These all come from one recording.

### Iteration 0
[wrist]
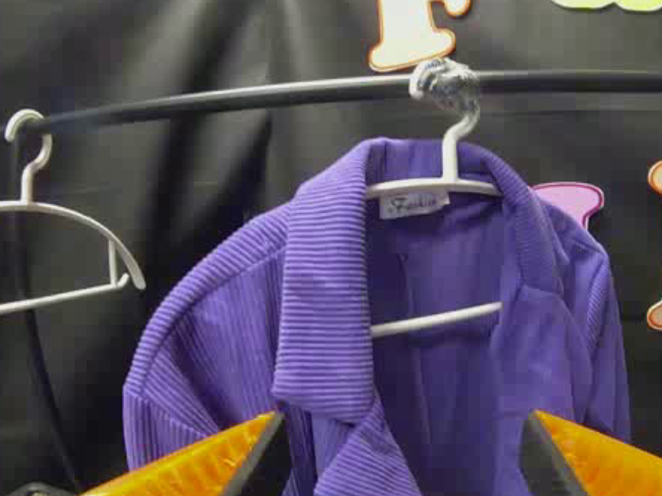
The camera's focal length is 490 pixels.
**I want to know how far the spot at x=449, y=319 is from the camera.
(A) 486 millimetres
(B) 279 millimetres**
B

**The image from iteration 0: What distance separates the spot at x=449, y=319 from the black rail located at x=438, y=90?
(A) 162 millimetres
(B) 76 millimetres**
A

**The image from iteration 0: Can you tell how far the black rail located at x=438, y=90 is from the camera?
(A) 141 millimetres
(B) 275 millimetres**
B


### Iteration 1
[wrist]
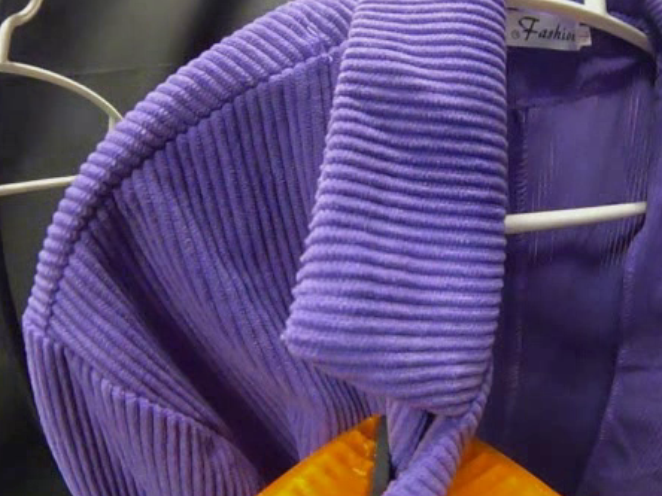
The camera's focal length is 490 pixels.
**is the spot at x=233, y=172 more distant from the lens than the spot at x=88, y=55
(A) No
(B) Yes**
A

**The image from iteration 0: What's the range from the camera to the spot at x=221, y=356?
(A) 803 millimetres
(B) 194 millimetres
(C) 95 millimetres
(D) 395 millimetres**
B

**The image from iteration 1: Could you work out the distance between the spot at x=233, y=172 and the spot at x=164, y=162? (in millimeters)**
16 millimetres

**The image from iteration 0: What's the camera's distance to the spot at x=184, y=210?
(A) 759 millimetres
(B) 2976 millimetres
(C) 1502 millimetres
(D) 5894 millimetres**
A

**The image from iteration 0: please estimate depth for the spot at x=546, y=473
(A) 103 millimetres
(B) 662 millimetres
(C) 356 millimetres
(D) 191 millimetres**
A

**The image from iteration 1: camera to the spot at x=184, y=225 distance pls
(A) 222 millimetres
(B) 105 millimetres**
B

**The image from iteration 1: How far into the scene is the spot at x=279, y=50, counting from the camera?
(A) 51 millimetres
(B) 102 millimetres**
B

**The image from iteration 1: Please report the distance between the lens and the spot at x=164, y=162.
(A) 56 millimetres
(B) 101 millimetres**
B

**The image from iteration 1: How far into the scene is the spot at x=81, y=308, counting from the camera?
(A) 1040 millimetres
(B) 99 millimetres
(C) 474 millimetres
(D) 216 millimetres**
B

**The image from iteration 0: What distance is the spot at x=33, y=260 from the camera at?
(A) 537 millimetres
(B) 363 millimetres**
A

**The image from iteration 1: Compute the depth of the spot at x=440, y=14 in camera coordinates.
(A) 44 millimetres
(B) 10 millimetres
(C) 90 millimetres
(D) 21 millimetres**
C

